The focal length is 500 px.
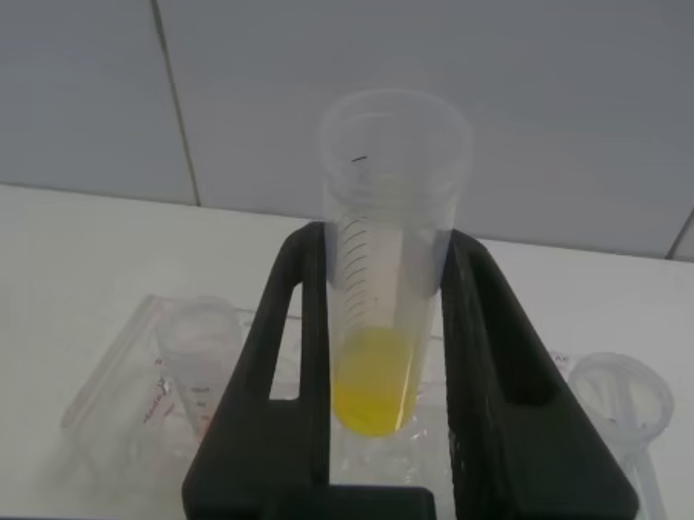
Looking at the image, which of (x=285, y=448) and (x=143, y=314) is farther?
(x=143, y=314)

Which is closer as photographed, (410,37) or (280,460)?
(280,460)

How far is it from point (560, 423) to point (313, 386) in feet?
0.127

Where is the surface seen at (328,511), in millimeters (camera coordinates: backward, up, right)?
(-60, -31, -2)

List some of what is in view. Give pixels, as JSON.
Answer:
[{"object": "clear tube rack", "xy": [130, 393]}]

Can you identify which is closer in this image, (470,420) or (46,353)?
(470,420)

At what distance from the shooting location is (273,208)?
1.445 ft

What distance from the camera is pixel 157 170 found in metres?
0.439

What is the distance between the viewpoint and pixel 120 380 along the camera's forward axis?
32.8 centimetres

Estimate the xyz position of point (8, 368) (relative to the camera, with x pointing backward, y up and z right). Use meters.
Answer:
(-0.335, -0.074, -0.232)

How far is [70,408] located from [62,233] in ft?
0.629

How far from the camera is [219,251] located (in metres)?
0.411

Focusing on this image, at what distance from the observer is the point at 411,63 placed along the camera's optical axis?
13.45 inches

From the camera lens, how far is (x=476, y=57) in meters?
0.332

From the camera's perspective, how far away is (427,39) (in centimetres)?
33.0

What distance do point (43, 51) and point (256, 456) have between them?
43.6cm

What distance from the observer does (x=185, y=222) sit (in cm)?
44.1

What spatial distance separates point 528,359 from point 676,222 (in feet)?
1.204
